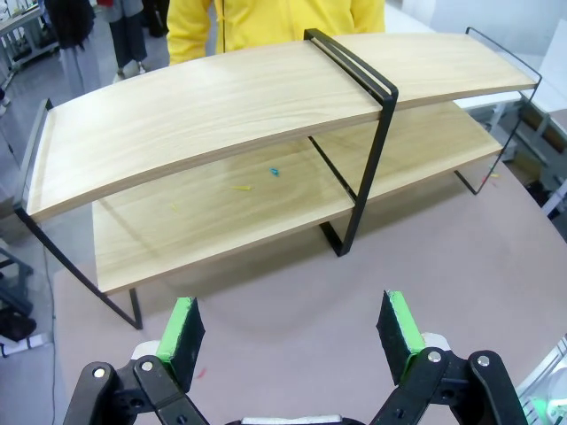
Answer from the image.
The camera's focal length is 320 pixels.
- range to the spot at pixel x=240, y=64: 393 mm.
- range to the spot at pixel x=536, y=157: 1766 mm.
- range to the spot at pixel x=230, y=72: 380 mm.
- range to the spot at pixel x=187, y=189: 504 mm.
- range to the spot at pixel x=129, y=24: 2056 mm.
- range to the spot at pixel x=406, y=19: 1348 mm.
